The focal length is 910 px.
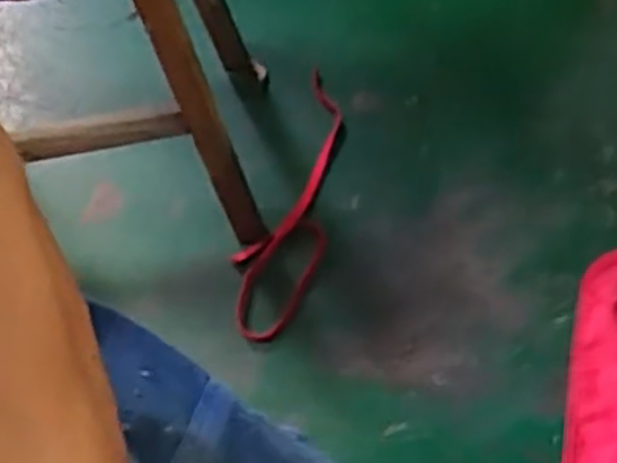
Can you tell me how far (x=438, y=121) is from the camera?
1.165 metres

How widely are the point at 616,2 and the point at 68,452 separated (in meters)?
1.081

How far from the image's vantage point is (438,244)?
1.086 m

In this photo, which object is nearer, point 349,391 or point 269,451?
point 269,451

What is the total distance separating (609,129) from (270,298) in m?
0.476

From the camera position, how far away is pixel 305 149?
3.844 feet

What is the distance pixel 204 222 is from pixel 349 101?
258 mm

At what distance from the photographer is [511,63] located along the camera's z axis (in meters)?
1.227

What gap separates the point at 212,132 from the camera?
935 mm

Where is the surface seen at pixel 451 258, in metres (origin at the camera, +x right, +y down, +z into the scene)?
(0.163, 0.033, 1.078)

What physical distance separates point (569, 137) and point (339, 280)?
1.120 feet

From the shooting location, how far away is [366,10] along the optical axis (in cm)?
129.4

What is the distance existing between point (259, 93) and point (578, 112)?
1.292 ft

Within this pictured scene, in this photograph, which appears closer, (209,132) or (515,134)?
(209,132)

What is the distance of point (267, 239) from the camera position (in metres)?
1.070

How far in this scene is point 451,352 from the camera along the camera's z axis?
3.308 feet

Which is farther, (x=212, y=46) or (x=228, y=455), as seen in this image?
(x=212, y=46)

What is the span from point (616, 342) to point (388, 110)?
1.262 feet

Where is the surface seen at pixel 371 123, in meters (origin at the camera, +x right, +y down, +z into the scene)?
(0.075, -0.131, 1.156)

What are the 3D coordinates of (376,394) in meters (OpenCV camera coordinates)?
(0.074, 0.179, 0.993)

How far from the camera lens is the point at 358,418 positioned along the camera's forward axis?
984mm

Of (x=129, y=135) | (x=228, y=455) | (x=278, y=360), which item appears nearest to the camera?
(x=228, y=455)

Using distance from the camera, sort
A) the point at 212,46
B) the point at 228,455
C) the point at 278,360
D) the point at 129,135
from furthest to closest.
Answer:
the point at 212,46 → the point at 278,360 → the point at 129,135 → the point at 228,455
